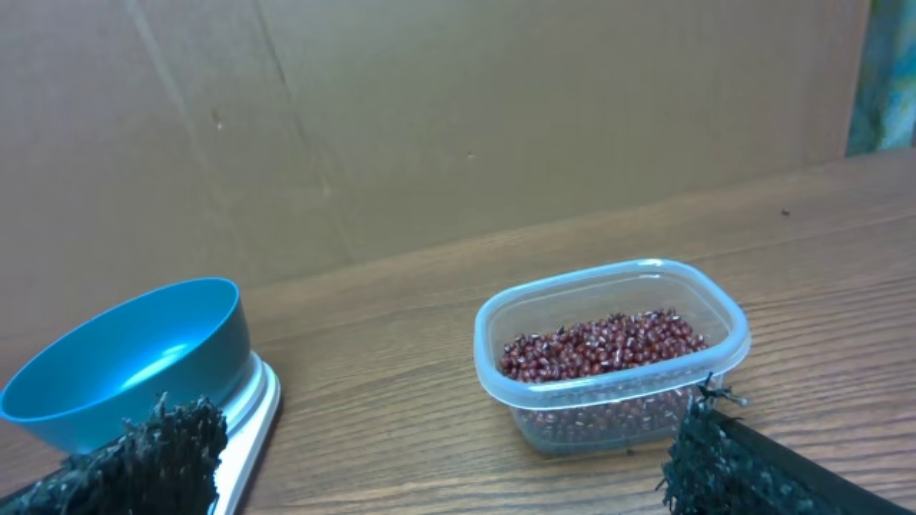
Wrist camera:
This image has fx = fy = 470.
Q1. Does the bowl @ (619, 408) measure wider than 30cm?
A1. No.

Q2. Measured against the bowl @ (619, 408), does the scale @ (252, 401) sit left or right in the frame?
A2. left

